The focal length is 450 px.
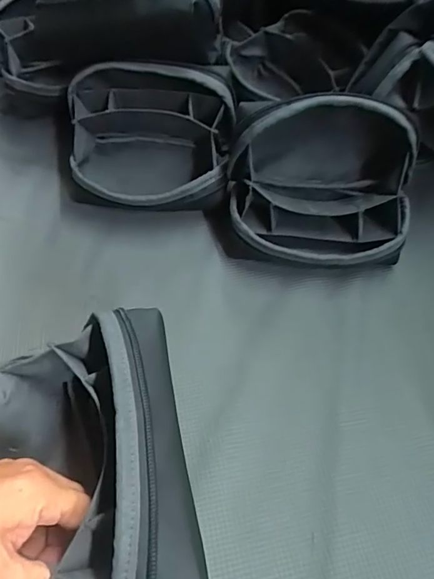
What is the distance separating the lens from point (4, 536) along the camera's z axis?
21.3 centimetres

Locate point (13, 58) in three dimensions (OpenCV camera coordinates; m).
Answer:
(-0.245, -0.278, 0.544)

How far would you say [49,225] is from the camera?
48.7 cm

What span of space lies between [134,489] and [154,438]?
26 mm

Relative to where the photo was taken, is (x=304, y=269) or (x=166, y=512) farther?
(x=304, y=269)

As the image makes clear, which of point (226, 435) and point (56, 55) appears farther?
point (56, 55)

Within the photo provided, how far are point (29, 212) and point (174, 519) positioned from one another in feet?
1.29

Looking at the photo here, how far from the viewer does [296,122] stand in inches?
16.54

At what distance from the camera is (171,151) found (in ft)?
1.61

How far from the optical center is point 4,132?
0.59 meters

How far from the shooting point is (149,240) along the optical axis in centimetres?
46.7

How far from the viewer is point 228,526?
30.6 centimetres

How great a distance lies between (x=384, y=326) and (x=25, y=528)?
1.027 feet

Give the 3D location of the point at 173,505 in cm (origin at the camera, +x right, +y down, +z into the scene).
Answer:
(-2.0, 10.0, 20.9)

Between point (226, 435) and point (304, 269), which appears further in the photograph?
point (304, 269)

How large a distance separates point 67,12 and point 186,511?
434mm

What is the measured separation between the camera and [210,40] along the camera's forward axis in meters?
0.48

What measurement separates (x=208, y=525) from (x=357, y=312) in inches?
8.45

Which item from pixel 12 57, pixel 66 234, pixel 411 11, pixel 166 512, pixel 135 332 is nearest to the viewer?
pixel 166 512

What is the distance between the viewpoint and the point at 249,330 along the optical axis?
1.292 feet

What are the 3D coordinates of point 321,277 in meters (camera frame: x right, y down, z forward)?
(0.098, -0.011, 0.425)

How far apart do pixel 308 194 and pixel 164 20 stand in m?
0.21

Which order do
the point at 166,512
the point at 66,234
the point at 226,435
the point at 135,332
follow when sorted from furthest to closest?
1. the point at 66,234
2. the point at 226,435
3. the point at 135,332
4. the point at 166,512
